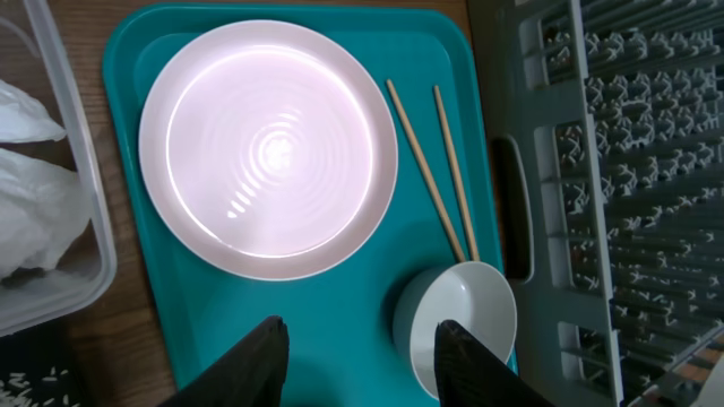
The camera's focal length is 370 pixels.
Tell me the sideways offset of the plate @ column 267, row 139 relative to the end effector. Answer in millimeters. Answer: left: 71 mm
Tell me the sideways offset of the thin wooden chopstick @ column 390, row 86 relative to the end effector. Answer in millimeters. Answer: right: 25 mm
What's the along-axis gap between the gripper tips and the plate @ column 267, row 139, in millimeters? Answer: approximately 199 mm
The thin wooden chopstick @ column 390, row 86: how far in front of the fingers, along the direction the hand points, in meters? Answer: approximately 0.270 m
